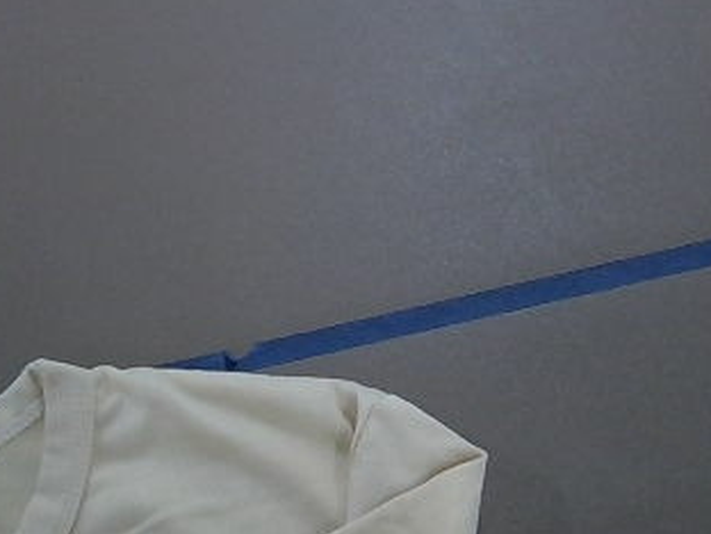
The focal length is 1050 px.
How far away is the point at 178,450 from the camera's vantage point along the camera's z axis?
0.36 metres

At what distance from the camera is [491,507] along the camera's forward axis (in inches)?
13.69

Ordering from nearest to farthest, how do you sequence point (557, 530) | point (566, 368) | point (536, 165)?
point (557, 530) → point (566, 368) → point (536, 165)

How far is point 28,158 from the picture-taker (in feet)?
1.38

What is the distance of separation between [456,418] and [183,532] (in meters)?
0.10

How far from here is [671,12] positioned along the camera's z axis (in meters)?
0.43

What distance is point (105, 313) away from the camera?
38.7 centimetres

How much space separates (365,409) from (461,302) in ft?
0.19

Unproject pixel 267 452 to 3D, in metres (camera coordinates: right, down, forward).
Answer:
(-0.030, 0.063, 0.356)

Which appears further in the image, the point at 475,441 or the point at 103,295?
the point at 103,295

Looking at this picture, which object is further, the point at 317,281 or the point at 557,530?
the point at 317,281

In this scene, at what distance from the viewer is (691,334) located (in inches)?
14.61

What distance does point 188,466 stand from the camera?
1.167ft

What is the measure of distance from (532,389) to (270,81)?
164mm

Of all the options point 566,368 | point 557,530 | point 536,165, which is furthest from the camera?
point 536,165

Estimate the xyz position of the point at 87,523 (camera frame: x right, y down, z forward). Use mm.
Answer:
(-90, 86, 348)

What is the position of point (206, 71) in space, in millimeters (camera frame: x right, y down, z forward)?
(-61, -79, 433)

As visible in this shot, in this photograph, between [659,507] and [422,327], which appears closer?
[659,507]

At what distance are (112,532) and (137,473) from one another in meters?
0.02

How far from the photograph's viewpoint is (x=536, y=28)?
0.43 metres

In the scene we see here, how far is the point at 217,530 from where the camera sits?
34.6cm

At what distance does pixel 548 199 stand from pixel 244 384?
0.13 meters

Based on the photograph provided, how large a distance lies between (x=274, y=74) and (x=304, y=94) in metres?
0.02
